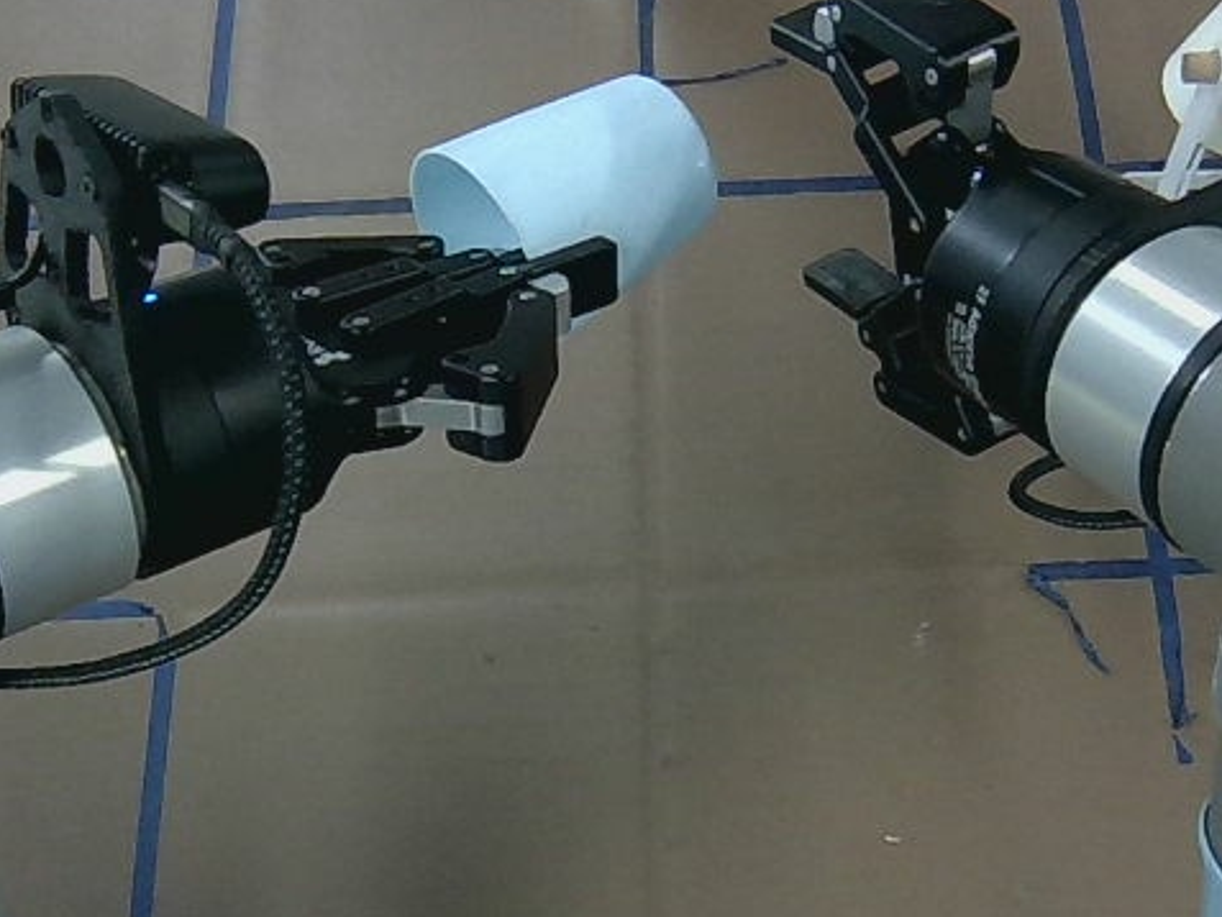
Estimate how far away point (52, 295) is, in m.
0.458
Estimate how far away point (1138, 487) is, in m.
0.453
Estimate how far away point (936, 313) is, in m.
0.511
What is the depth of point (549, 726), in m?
0.860
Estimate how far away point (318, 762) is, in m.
0.860
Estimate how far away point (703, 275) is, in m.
0.958
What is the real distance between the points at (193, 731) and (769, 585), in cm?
29.1
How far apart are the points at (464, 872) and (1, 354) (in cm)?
43.1
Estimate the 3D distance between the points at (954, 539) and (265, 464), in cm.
48.8
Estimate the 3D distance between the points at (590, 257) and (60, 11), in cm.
63.8
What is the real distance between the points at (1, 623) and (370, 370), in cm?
12.2
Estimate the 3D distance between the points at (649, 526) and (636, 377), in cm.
8.7
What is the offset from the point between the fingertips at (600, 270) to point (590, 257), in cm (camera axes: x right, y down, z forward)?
-0.3, -0.1, -1.4
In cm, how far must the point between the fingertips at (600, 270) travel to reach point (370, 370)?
11.2
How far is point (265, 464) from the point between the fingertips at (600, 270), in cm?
15.4
